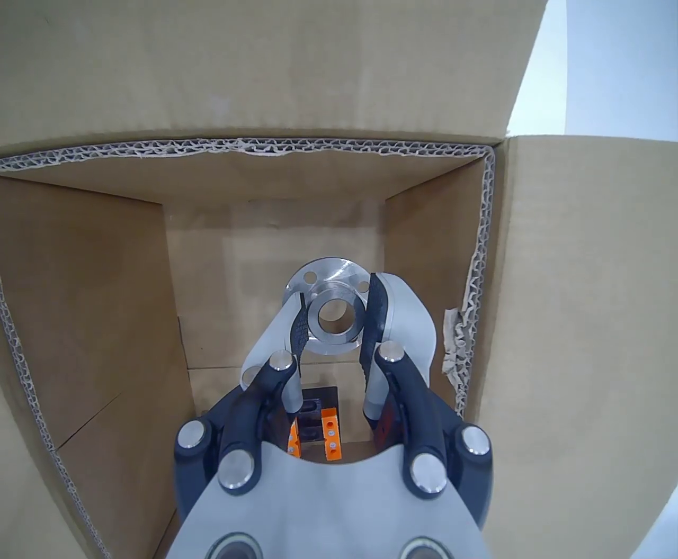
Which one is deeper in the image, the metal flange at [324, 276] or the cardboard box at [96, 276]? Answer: the cardboard box
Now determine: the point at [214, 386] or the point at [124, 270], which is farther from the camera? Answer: the point at [214, 386]
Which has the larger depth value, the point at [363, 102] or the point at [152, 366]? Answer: the point at [152, 366]
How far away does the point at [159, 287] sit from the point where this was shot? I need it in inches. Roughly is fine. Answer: about 9 inches
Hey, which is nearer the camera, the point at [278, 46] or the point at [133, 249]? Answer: the point at [278, 46]
